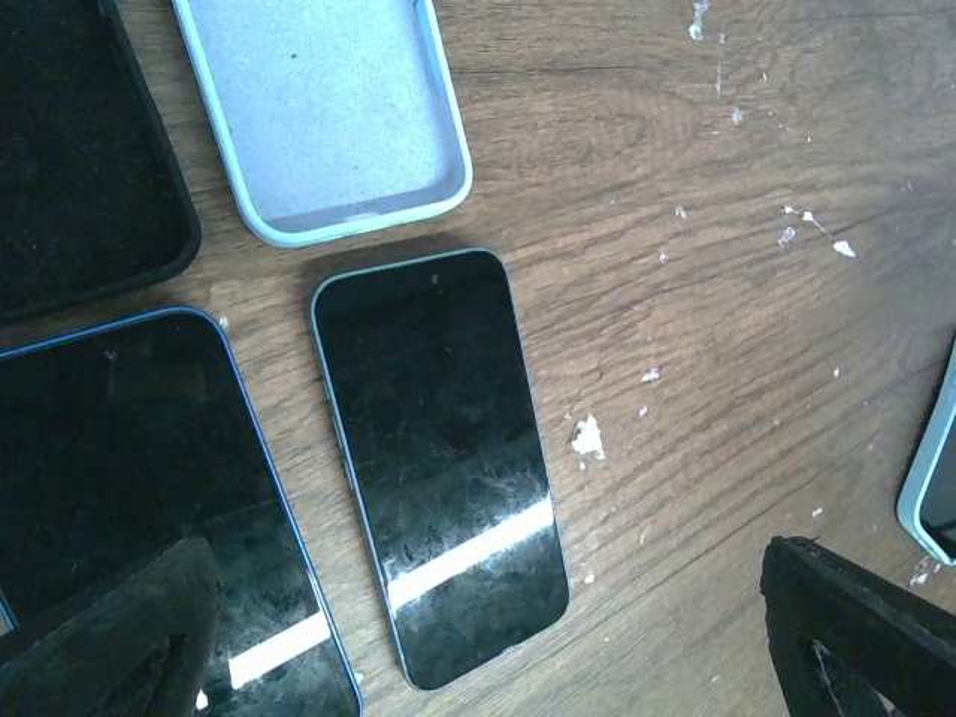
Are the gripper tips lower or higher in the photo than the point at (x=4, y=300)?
lower
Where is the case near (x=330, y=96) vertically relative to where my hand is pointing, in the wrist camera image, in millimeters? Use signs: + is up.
+71
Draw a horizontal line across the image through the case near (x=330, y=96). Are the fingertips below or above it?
below
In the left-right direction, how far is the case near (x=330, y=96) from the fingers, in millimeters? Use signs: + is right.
-49
